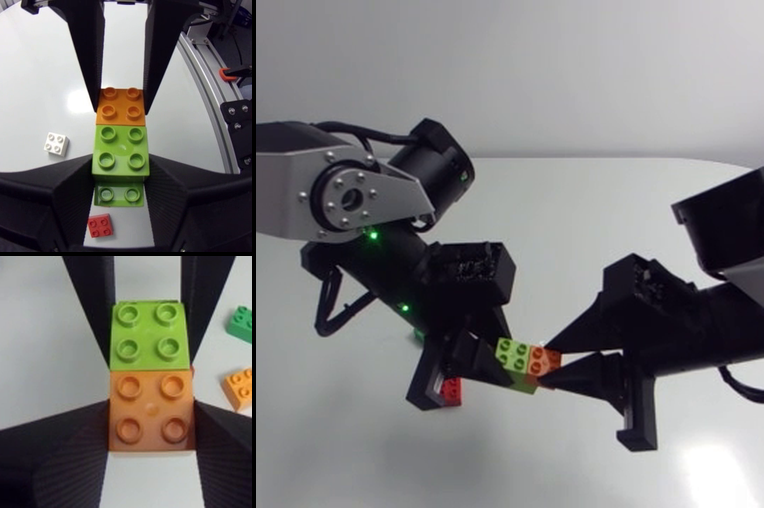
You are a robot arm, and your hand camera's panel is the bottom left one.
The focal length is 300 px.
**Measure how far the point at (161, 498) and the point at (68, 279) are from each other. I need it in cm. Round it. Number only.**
30

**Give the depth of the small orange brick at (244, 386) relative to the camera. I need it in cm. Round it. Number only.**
26

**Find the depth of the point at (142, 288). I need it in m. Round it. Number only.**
0.37

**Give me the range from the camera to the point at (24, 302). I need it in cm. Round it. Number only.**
37

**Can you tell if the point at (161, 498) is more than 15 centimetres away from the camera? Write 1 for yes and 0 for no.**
1

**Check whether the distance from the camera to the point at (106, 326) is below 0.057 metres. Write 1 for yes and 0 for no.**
0

